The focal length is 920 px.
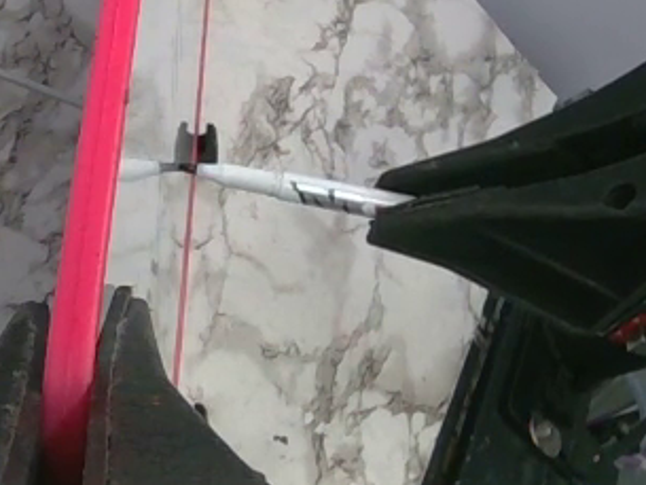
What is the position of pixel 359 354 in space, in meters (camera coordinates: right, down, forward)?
(0.018, 0.066, 0.559)

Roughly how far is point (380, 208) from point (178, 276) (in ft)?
0.600

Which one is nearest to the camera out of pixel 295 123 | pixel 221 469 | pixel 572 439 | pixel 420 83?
pixel 221 469

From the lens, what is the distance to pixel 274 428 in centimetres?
48.7

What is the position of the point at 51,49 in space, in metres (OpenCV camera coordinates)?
(-0.144, -0.103, 0.469)

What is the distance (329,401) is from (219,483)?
45.2 cm

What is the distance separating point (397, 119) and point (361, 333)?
0.192 meters

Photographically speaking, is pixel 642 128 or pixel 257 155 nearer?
pixel 642 128

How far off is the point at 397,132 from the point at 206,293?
0.251 meters

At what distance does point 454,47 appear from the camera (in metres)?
0.796

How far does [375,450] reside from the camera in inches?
21.17

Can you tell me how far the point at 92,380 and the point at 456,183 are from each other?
0.230 meters

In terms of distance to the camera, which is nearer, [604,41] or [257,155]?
[257,155]

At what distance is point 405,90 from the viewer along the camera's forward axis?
714 mm

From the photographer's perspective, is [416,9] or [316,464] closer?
[316,464]

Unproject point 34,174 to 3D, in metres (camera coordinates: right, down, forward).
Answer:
(-0.140, -0.033, 0.431)

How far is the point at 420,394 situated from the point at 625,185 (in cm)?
32.0

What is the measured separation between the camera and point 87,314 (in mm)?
113

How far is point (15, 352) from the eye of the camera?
114 millimetres

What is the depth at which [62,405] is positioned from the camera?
10.0 cm

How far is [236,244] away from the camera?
0.518m

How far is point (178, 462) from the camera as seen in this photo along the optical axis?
0.085m

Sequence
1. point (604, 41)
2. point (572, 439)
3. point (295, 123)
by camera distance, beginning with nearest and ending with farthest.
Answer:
point (295, 123) < point (572, 439) < point (604, 41)
